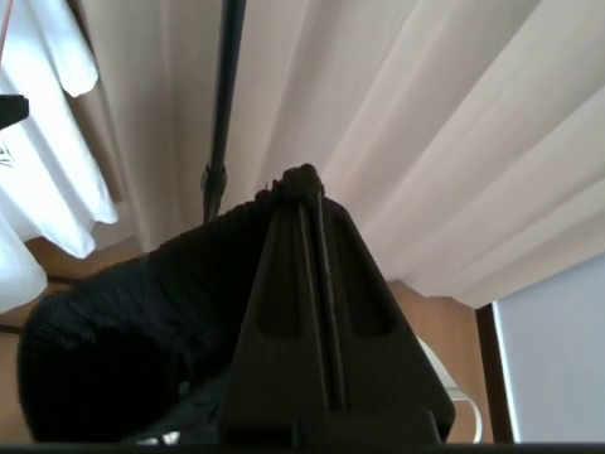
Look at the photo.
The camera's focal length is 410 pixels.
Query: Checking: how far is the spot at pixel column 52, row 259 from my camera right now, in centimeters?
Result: Approximately 123.3 centimeters.
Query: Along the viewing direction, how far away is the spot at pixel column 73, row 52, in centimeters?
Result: Maybe 58.1 centimeters.
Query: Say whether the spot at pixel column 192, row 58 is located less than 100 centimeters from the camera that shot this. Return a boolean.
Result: true
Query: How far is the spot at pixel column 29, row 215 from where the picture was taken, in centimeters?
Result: Roughly 77.2 centimeters.
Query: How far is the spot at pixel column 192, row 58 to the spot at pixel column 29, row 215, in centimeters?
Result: Best guess: 44.6 centimeters.
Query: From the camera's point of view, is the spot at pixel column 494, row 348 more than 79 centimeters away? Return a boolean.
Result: true
